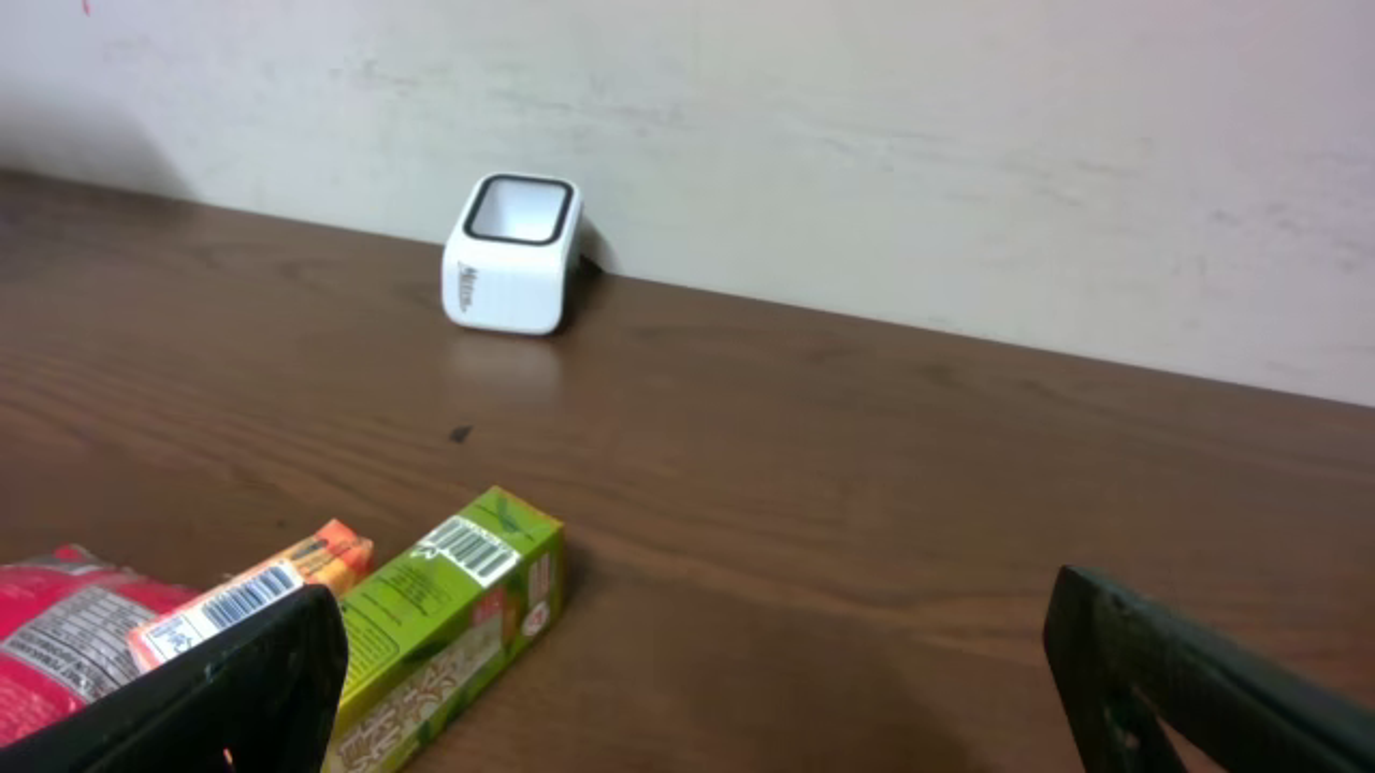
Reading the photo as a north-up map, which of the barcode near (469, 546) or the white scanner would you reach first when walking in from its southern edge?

the barcode

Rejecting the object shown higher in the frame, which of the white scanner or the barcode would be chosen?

the barcode

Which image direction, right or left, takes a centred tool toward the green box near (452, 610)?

left

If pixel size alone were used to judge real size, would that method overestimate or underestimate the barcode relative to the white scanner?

overestimate

